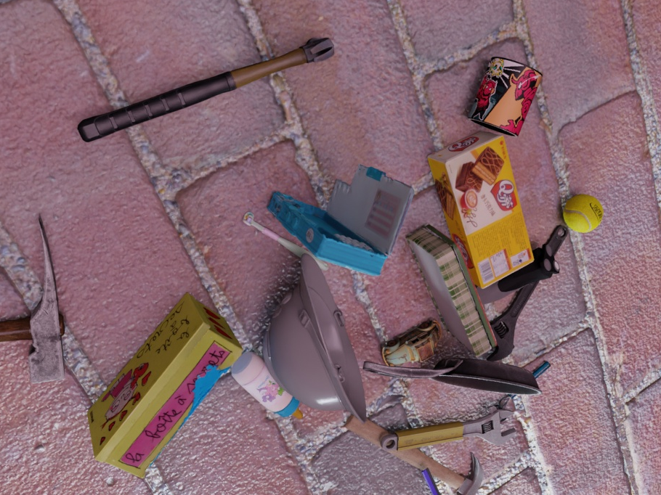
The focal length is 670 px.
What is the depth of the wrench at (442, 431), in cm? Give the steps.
Opposite edges: (381, 440), (515, 431)
Actual span across the line of sight ~ 23.6 cm
Span in the image = sqrt((515 - 381)**2 + (440 - 431)**2) = 134 px
Depth = focal length * actual span / span in the image = 670 * 23.6 / 134 = 118.0 cm
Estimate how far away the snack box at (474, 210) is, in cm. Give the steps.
Opposite edges: (462, 138), (502, 278)
Actual span across the line of sight ~ 23.4 cm
Span in the image = sqrt((502 - 462)**2 + (278 - 138)**2) = 146 px
Depth = focal length * actual span / span in the image = 670 * 23.4 / 146 = 107.4 cm
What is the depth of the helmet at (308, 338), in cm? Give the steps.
Opposite edges: (306, 254), (362, 421)
Actual span across the line of sight ~ 25.6 cm
Span in the image = sqrt((362 - 306)**2 + (421 - 254)**2) = 176 px
Depth = focal length * actual span / span in the image = 670 * 25.6 / 176 = 97.5 cm
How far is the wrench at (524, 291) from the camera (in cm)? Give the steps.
Opposite edges: (565, 226), (486, 359)
Actual span across the line of sight ~ 27.3 cm
Span in the image = sqrt((565 - 486)**2 + (359 - 226)**2) = 155 px
Depth = focal length * actual span / span in the image = 670 * 27.3 / 155 = 118.0 cm
